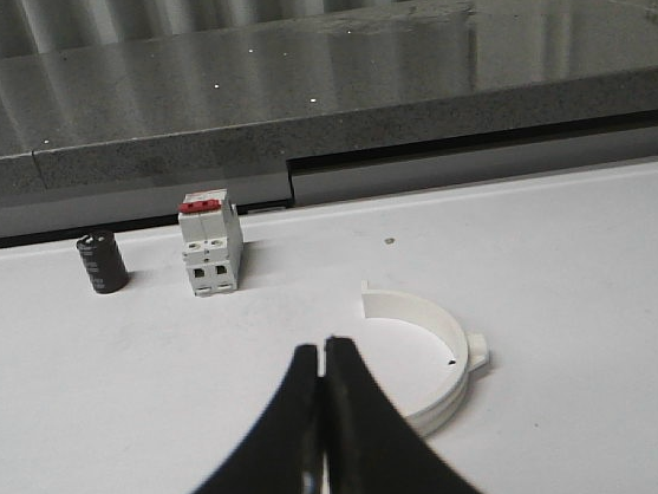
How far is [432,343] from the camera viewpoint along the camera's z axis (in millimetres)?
395

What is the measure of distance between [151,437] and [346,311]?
16.0 centimetres

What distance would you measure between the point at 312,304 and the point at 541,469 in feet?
0.660

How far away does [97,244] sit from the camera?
1.564ft

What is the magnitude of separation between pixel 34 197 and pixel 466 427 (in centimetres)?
45.4

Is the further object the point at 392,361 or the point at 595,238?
the point at 595,238

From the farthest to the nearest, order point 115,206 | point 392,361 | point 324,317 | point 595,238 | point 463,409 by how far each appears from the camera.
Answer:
point 115,206 > point 595,238 > point 324,317 > point 392,361 > point 463,409

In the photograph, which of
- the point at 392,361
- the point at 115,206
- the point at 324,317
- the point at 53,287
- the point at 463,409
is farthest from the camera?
the point at 115,206

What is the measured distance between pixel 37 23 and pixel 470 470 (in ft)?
3.423

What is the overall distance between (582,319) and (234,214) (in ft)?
0.930

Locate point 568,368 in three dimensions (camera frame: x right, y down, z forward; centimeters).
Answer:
(14.5, 7.3, 36.0)

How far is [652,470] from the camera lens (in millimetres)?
294

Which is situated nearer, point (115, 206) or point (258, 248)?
point (258, 248)

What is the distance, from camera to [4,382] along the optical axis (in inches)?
16.38

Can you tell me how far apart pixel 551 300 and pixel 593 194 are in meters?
0.175

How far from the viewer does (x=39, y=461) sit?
348 millimetres

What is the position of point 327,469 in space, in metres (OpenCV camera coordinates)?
(0.000, 0.036, 0.095)

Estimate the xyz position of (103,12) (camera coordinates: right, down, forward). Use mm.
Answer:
(-395, -410, 1006)

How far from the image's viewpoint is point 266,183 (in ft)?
1.929

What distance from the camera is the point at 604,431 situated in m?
0.317

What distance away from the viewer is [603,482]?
292 millimetres

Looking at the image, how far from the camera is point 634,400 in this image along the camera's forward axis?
0.333 m

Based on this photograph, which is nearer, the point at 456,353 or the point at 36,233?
the point at 456,353
